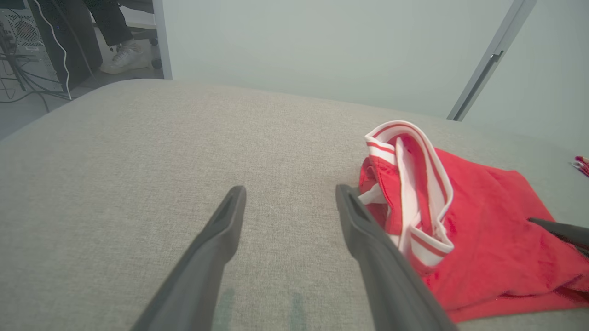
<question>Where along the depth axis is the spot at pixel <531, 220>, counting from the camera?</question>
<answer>about 19.7 cm</answer>
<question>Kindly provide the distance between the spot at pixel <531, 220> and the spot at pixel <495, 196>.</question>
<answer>about 4.0 cm</answer>
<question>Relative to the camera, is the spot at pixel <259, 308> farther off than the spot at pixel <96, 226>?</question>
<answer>nope</answer>
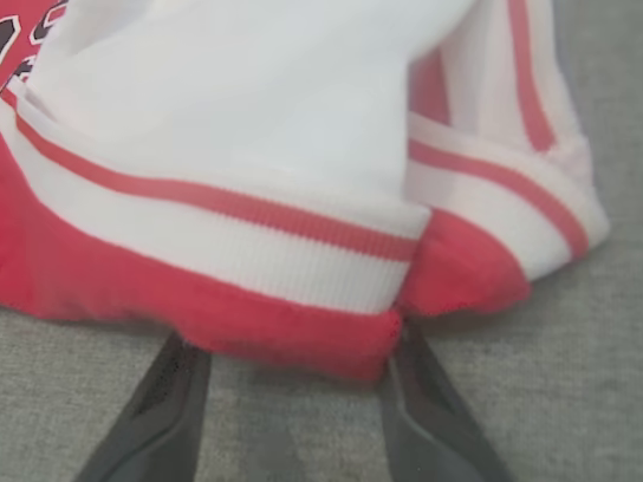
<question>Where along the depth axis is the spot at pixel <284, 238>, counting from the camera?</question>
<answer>about 8.8 cm</answer>
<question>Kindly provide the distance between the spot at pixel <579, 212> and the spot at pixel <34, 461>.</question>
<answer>about 12.2 cm</answer>
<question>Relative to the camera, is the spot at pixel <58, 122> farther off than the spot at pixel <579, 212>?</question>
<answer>yep</answer>
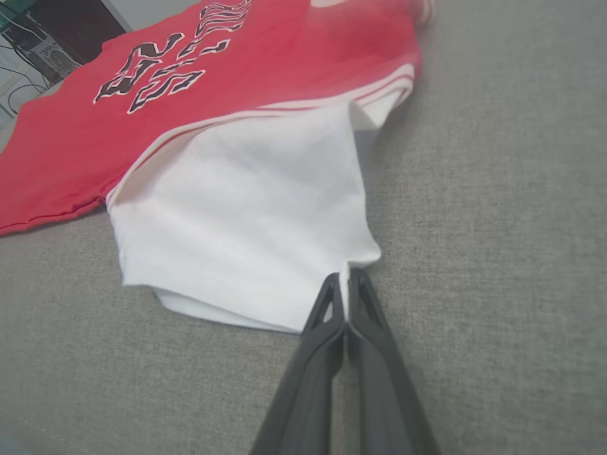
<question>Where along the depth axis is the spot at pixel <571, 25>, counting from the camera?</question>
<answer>about 10.4 cm</answer>
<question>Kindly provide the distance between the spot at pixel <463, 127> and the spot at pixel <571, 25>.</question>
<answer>about 6.3 cm</answer>
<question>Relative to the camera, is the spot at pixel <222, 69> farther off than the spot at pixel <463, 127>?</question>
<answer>yep</answer>
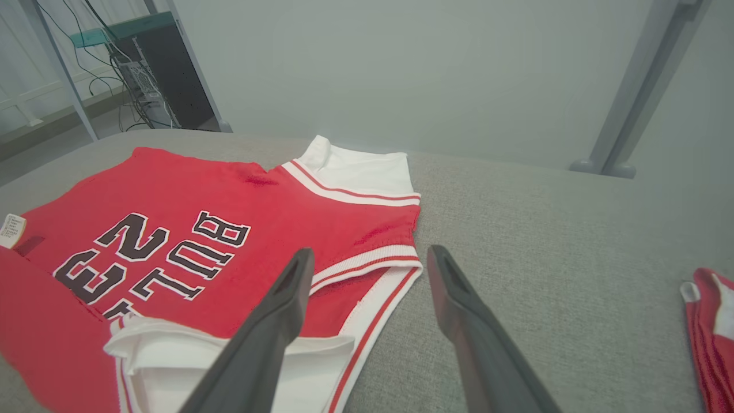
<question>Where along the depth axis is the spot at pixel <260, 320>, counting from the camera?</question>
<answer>about 7.2 cm</answer>
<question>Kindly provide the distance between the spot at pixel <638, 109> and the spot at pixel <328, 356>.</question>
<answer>about 59.2 cm</answer>
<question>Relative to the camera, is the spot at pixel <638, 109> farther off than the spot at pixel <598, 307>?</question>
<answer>yep</answer>
